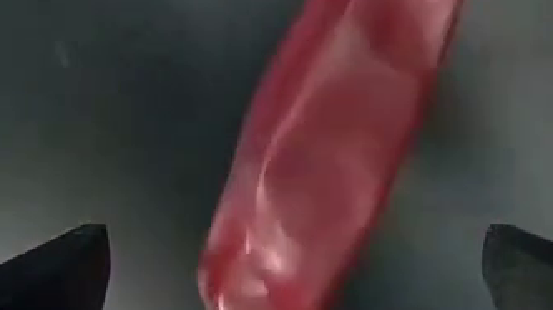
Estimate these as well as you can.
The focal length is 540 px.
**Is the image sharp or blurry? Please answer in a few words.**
Blurry, with little fine detail.

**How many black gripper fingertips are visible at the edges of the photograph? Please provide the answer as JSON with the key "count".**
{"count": 2}

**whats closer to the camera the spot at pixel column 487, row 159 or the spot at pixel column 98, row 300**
the spot at pixel column 98, row 300

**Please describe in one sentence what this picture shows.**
A long, glossy red object with a creased surface lies on a dark grey surface, with black gripper fingertips visible at the lower left and lower right.

